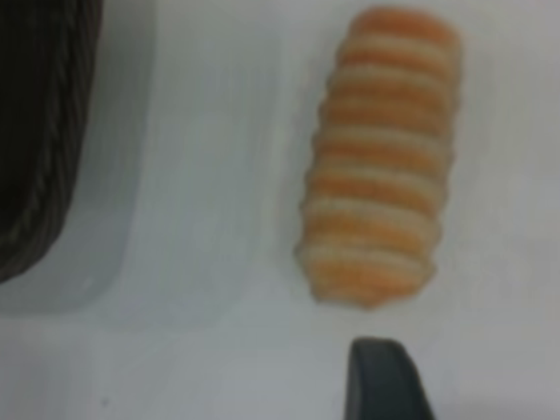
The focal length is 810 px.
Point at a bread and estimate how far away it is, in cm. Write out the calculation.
Location: (383, 140)
Endpoints: (357, 303), (404, 9)
Span in pixels = sqrt((404 - 357)^2 + (303 - 9)^2) = 298 px
True span ≈ 14.0 cm
Depth = focal length * true span / span in pixels = 810 * 14.0 / 298 = 38.1 cm
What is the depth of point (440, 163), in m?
0.363
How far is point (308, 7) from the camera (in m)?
0.432
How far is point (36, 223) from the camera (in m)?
0.317
